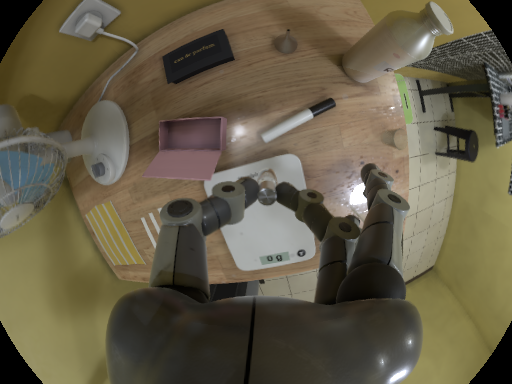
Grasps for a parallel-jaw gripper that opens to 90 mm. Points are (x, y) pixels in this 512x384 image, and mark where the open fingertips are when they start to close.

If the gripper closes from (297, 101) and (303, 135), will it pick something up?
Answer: Yes

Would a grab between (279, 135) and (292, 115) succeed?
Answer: No

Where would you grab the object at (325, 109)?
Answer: [[292, 108], [304, 129]]

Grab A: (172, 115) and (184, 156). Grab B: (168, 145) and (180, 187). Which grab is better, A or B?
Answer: B

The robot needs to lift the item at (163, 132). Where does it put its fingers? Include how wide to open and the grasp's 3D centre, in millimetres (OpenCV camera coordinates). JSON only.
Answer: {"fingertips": [[180, 144], [185, 184]], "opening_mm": 63, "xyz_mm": [-112, -41, 245]}

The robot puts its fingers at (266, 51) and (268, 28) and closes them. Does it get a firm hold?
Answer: No

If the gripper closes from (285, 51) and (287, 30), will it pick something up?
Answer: Yes

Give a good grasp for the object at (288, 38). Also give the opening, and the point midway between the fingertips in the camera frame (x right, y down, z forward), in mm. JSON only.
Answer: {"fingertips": [[285, 26], [289, 56]], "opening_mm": 65, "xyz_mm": [51, -246, 201]}

